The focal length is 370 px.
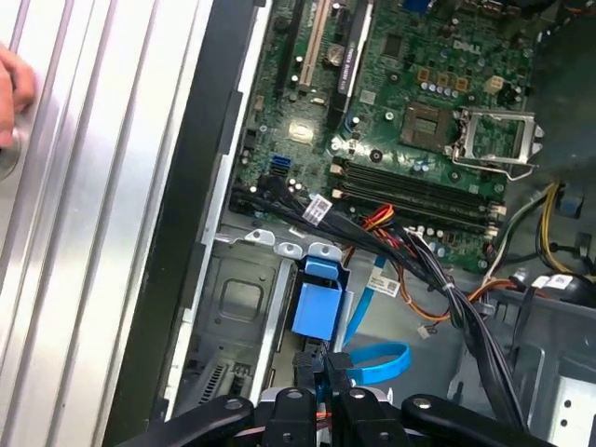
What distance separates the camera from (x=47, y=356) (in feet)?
1.112

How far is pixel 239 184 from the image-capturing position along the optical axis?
0.312 metres

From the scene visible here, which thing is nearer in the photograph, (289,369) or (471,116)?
(289,369)

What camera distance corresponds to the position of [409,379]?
0.349 meters

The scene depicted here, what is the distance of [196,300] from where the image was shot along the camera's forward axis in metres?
0.178

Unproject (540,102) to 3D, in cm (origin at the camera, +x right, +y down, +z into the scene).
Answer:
(22.1, -11.3, 33.0)

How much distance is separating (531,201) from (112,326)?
0.403m

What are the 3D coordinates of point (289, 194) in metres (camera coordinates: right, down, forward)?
(-0.005, -0.024, 0.270)

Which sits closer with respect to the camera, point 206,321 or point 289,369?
point 289,369

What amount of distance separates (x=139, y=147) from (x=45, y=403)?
0.253m

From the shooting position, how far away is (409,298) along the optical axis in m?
0.329

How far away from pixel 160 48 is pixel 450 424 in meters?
0.375

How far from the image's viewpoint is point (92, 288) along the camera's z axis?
34.1 cm

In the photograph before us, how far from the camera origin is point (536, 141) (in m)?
0.316

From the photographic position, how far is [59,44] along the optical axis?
34.4 centimetres

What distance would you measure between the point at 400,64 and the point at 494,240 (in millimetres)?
185

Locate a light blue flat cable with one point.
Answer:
(380, 374)

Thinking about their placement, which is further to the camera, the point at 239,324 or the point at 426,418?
the point at 239,324
